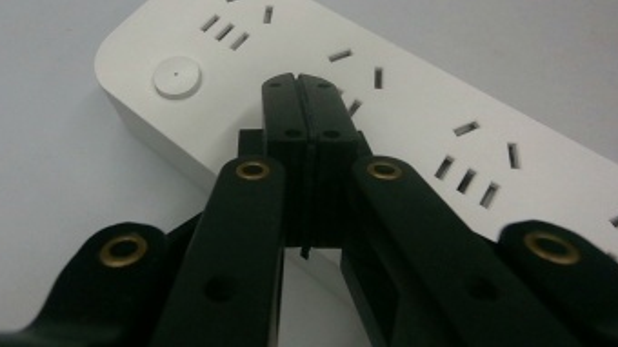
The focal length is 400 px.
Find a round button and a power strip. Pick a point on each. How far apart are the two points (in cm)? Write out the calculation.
Round button: at (177, 73), depth ≈ 12.0 cm
Power strip: at (228, 31), depth ≈ 13.2 cm
Difference in the image plane ≈ 2.1 cm
Depth difference = 13.2 - 12.0 = 1.2 cm
Straight-line distance = √(difference in the image plane² + depth difference²) = √(2.1² + 1.2²) = 2.4 cm
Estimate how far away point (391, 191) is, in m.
0.070
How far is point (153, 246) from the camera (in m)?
0.063
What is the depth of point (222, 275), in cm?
5.4
